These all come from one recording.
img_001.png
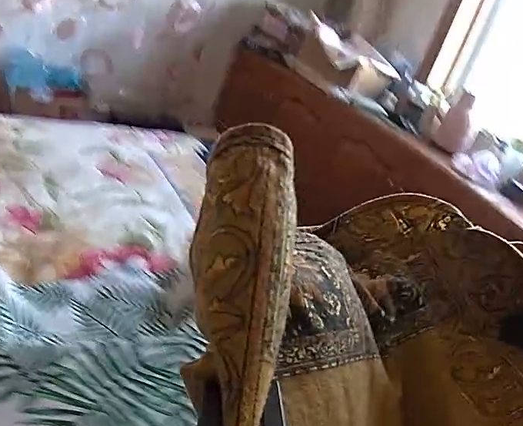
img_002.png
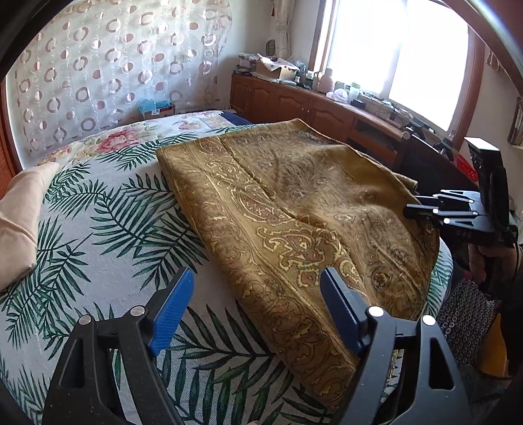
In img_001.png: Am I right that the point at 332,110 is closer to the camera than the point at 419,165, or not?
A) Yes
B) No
B
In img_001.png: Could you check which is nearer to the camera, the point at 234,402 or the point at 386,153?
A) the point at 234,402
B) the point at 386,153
A
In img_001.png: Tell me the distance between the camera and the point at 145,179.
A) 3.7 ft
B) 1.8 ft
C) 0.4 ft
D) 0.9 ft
A
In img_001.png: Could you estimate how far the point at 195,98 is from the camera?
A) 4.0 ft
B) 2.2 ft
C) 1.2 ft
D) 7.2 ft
D
